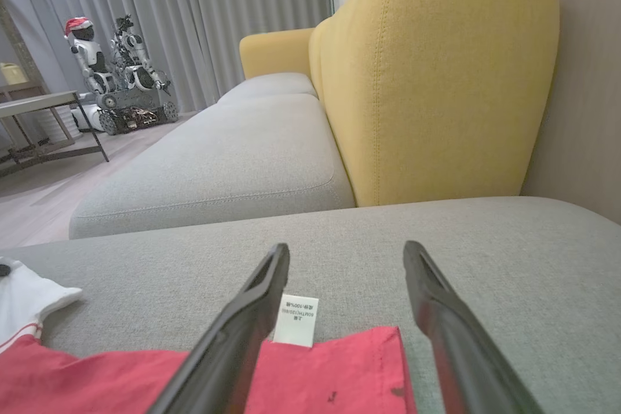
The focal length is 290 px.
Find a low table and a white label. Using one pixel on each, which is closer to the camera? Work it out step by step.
Low table: pixel (24, 107), depth ≈ 147.2 cm
White label: pixel (297, 320), depth ≈ 19.2 cm
Depths: 19.2 < 147.2
Answer: white label
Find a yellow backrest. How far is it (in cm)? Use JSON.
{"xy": [434, 96], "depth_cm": 41.3}
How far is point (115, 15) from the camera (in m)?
2.757
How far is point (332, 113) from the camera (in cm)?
85.7
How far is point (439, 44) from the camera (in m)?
0.380
